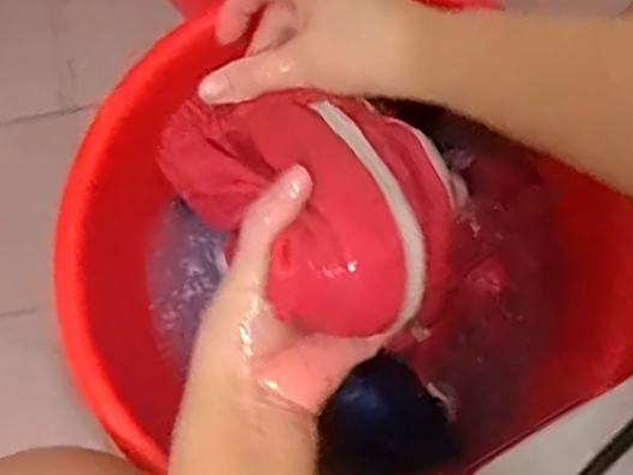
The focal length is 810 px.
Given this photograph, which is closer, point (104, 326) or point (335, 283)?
point (335, 283)

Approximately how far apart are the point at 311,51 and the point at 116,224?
0.170 m

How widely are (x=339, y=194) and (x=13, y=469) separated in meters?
0.211

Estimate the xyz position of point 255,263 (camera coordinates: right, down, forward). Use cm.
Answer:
(-2.8, 1.2, 36.3)

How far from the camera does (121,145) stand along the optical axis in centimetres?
49.1

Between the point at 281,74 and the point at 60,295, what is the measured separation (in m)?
0.186

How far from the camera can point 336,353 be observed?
38.7 centimetres

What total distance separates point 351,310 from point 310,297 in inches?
0.78

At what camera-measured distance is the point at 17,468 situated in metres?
0.400

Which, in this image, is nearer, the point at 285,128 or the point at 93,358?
the point at 285,128

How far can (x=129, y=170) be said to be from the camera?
0.495 m

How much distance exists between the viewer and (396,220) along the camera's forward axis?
354 millimetres

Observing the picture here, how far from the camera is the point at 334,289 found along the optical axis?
1.160 feet

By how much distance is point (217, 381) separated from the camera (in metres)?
0.362

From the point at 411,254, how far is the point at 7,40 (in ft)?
2.179

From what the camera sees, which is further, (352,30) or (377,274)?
(352,30)

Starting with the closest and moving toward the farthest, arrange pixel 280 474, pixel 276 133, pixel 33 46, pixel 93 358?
pixel 280 474 < pixel 276 133 < pixel 93 358 < pixel 33 46

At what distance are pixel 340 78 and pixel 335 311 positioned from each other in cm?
11.9

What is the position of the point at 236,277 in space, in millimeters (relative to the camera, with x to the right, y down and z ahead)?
(-36, 18, 365)

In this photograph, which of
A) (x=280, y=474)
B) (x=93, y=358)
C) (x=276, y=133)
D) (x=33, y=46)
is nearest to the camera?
(x=280, y=474)

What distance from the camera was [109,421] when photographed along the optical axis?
459 mm

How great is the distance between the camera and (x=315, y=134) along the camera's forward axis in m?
0.386

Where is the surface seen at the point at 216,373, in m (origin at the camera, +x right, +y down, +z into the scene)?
(-0.045, 0.061, 0.364)
